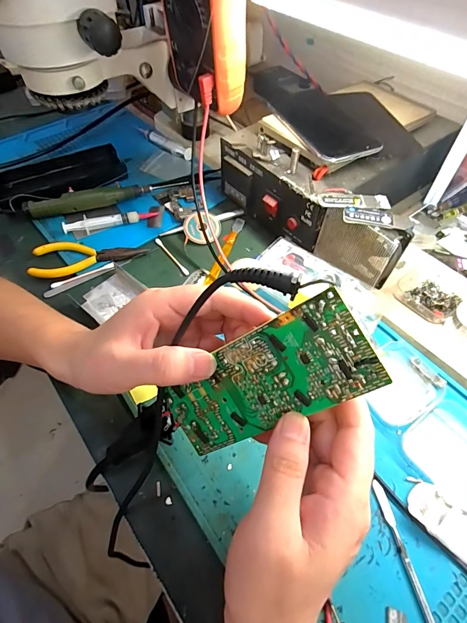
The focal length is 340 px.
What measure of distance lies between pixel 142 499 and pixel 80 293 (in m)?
0.224

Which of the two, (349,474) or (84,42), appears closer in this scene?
(349,474)

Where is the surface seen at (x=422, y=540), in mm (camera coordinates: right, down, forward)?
(136, 165, 245)

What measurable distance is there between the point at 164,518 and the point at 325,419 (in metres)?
0.149

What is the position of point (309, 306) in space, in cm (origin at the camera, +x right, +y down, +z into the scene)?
(3.9, -0.3, 17.4)

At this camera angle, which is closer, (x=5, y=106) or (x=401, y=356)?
(x=401, y=356)

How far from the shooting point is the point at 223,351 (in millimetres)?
200

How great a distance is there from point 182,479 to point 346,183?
32.1 centimetres

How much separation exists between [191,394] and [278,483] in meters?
0.077

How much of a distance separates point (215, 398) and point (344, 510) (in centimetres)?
9.1

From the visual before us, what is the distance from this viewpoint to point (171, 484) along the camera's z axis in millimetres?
268

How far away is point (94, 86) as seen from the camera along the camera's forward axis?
382 mm

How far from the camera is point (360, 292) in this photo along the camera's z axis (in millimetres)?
337

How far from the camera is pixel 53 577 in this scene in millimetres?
417

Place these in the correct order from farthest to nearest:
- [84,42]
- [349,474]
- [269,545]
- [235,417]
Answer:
[84,42] > [235,417] > [349,474] > [269,545]

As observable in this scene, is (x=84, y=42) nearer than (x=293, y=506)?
No

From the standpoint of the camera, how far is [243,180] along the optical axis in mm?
406

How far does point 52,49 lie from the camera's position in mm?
329

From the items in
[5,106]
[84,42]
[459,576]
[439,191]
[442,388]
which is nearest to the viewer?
[459,576]

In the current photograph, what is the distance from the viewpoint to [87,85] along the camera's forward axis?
0.371 meters

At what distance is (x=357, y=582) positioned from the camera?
230 mm

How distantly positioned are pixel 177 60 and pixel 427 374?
39.3cm

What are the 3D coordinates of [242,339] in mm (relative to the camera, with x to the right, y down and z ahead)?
(5, 16, 193)
